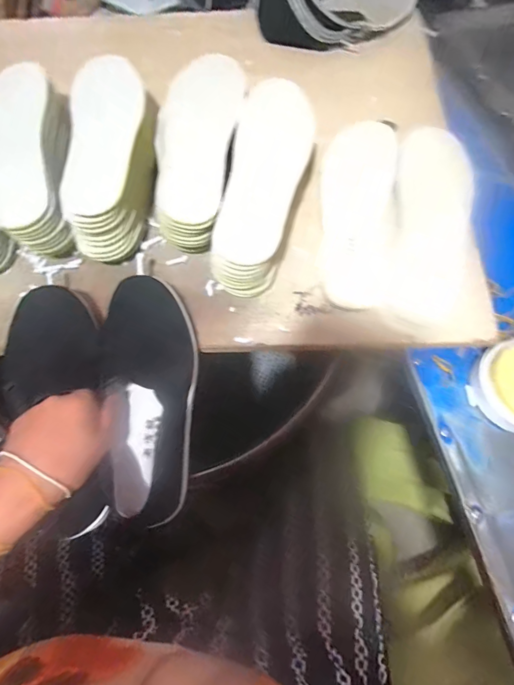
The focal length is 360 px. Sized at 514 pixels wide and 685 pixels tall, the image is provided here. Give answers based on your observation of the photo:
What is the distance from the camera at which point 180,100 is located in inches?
17.32

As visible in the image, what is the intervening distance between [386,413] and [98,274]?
779 millimetres

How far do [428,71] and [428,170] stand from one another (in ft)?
0.875

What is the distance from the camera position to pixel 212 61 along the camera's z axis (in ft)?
1.525

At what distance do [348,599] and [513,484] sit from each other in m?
0.213

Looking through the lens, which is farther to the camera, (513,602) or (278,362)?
(278,362)

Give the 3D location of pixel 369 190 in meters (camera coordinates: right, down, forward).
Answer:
(0.134, -0.181, 0.431)

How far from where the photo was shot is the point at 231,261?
377mm

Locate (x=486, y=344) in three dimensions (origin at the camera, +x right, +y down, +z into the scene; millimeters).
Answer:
(260, 2, 408)

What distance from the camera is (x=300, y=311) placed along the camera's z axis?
1.381ft

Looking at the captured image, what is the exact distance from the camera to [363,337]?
1.381 feet

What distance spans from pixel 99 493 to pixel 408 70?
2.424 feet

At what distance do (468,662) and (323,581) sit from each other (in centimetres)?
45.4

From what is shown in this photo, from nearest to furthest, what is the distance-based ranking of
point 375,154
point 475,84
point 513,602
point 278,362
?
point 513,602 < point 375,154 < point 475,84 < point 278,362

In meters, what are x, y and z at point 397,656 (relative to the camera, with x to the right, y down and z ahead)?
(0.263, 0.589, 0.677)

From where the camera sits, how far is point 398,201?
43.1cm

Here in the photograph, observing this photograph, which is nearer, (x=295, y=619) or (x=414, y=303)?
(x=295, y=619)

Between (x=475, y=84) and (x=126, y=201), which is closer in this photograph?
(x=126, y=201)

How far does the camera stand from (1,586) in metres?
0.276

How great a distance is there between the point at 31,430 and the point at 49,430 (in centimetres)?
1.7

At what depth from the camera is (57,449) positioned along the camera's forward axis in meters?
0.284

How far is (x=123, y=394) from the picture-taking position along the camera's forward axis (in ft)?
1.252

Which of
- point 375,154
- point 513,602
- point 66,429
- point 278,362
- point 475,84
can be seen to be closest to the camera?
point 66,429
